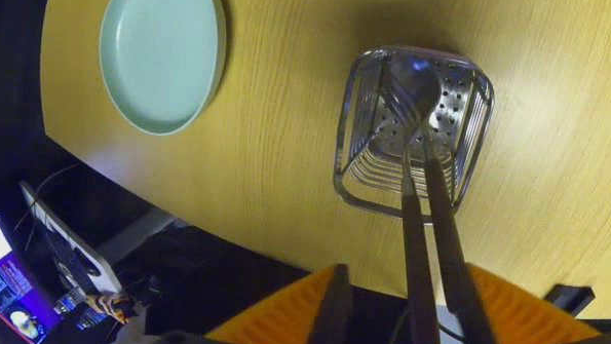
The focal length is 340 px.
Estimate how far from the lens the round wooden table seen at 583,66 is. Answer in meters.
0.177 m
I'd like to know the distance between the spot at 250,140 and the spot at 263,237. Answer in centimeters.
14.3 cm
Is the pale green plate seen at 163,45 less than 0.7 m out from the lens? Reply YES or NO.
YES
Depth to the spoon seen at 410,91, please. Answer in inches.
9.2 in
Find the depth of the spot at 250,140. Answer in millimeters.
338 mm
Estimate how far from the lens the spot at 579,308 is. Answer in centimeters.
27.6 cm
